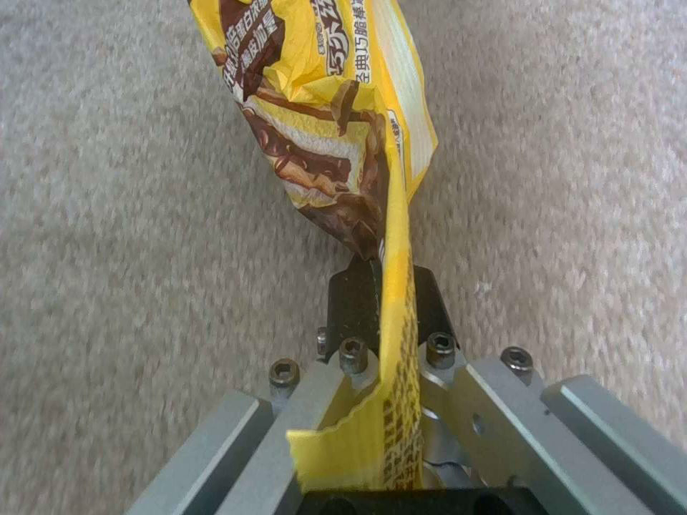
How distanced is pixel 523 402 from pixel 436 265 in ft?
0.212

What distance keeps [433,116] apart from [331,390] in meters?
0.124

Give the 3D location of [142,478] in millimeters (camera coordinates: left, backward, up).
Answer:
(59, -101, -49)

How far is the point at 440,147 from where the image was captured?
0.158m

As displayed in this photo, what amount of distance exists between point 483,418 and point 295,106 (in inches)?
3.20

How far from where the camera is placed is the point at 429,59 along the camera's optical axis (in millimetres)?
183

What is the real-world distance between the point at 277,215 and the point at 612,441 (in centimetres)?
11.3

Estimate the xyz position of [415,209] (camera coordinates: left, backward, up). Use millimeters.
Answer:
(-30, -143, 15)

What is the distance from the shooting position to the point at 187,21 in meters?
0.187

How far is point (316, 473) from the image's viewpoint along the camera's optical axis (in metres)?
0.063

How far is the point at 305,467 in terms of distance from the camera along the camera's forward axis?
0.203ft

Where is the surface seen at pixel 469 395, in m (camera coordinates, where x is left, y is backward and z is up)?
(-0.029, -0.080, -0.024)

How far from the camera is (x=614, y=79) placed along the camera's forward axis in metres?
0.177

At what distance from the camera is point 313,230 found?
136mm

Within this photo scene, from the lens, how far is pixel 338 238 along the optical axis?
12.5cm

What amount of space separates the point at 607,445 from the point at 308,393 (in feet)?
0.194

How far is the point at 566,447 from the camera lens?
2.45 inches
